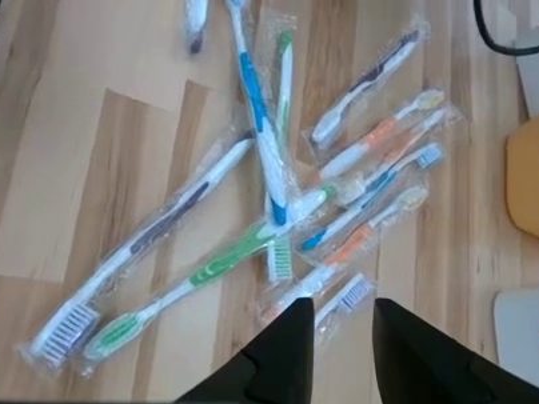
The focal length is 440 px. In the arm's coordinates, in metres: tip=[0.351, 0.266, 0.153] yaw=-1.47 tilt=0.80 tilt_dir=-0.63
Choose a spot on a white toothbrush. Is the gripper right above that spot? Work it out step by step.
White toothbrush: at (327, 126)
Where the gripper would land: (157, 321)
Gap right in the picture: about 0.112 m
Gap up in the picture: about 0.144 m
Picture right, in the arm's axes = (cos(yaw), sin(yaw)) = (cos(-1.47), sin(-1.47)) = (0.101, -0.995)
Picture up, in the arm's axes = (-sin(yaw), cos(yaw)) = (0.995, 0.101)
Move = gap right * picture right + gap up * picture up = 0.112 * (0.101, -0.995) + 0.144 * (0.995, 0.101) = (0.155, -0.097) m
Goal = tip + move = (0.351, 0.266) + (0.155, -0.097) = (0.506, 0.169) m
Length of the move = sqrt(0.155^2 + (-0.097)^2) = 0.183 m
Lined up (within 0.02 m)? 0.183 >= 0.02, so no
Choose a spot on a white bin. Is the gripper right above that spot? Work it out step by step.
White bin: at (535, 312)
Where the gripper would land: (157, 321)
Gap right in the picture: about 0.336 m
Gap up in the picture: about 0.012 m
Picture right, in the arm's axes = (cos(yaw), sin(yaw)) = (cos(-1.47), sin(-1.47)) = (0.101, -0.995)
Picture up, in the arm's axes = (-sin(yaw), cos(yaw)) = (0.995, 0.101)
Move = gap right * picture right + gap up * picture up = 0.336 * (0.101, -0.995) + 0.012 * (0.995, 0.101) = (0.046, -0.333) m
Goal = tip + move = (0.351, 0.266) + (0.046, -0.333) = (0.397, -0.067) m
Length of the move = sqrt(0.046^2 + (-0.333)^2) = 0.336 m
Lined up (within 0.02 m)? 0.336 >= 0.02, so no
